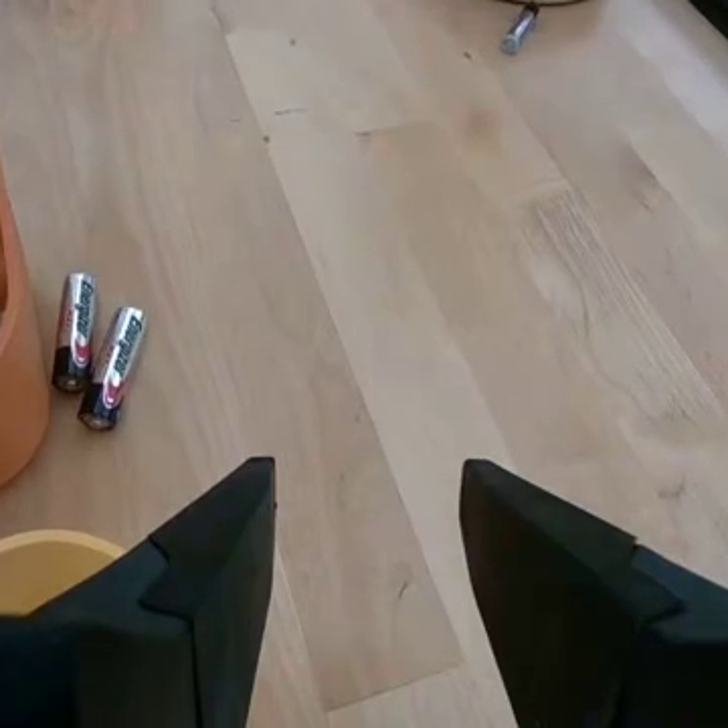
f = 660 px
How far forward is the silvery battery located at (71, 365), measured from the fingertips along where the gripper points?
About 13.6 centimeters
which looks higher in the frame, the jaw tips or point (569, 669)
The jaw tips
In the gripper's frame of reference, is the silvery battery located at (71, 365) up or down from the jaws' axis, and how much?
Down by 3.1 centimeters
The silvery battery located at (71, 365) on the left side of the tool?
Yes
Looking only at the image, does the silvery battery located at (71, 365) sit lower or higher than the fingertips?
Higher
